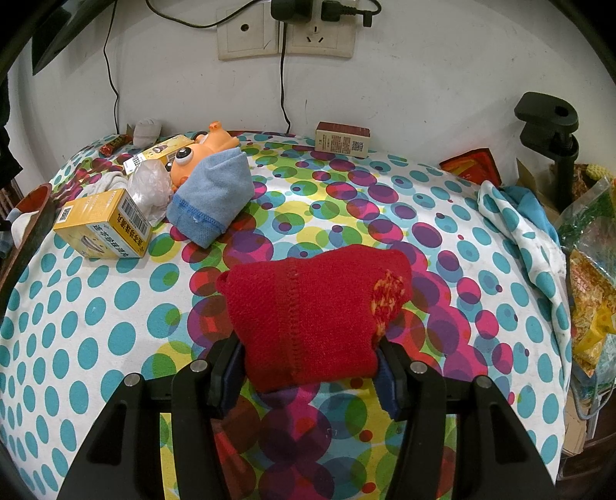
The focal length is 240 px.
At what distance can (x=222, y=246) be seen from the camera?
246 millimetres

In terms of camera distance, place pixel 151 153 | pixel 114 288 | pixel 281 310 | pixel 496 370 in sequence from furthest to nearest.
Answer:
1. pixel 151 153
2. pixel 114 288
3. pixel 496 370
4. pixel 281 310

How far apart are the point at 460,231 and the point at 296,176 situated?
255mm

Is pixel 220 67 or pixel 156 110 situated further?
pixel 156 110

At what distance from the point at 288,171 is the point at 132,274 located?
263mm

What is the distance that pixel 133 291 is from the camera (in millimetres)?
201

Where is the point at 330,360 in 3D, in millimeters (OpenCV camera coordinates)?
(10, 41, 91)

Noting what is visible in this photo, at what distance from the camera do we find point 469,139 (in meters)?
0.343

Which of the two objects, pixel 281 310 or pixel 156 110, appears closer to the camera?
pixel 281 310

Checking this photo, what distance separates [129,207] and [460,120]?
54.6cm

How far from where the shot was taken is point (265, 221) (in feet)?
0.898

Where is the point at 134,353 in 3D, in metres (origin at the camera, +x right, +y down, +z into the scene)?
(-0.158, 0.086, 0.163)

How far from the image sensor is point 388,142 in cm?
41.4

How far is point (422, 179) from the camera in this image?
0.366 m

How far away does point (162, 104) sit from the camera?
0.434 meters

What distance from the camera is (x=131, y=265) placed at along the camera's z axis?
221 millimetres

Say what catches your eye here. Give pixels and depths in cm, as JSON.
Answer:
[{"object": "dark-red box", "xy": [342, 139], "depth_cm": 38.2}, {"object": "orange toy", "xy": [200, 150], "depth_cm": 29.4}, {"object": "yellow box", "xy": [103, 227], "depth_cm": 18.2}]

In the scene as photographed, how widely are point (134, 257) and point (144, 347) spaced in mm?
116
